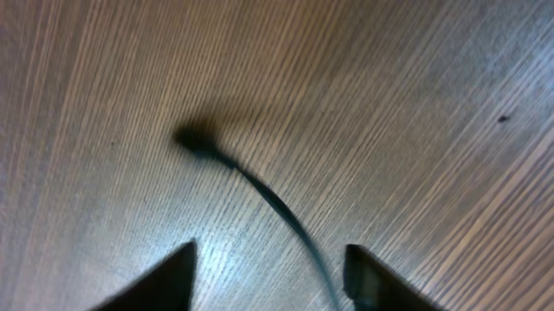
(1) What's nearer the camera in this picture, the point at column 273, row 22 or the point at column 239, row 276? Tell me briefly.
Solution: The point at column 273, row 22, it seems.
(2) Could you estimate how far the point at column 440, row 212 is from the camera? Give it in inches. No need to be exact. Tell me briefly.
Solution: 6 in.
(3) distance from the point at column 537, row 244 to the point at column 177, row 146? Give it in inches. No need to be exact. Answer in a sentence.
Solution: The distance is about 9 in.
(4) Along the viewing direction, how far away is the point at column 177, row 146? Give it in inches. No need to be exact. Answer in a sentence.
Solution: It's roughly 7 in from the lens.
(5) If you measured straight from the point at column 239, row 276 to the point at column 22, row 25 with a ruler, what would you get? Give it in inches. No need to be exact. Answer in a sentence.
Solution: That's roughly 8 in.
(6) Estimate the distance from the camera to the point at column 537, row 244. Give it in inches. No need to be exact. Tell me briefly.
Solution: Close to 6 in.
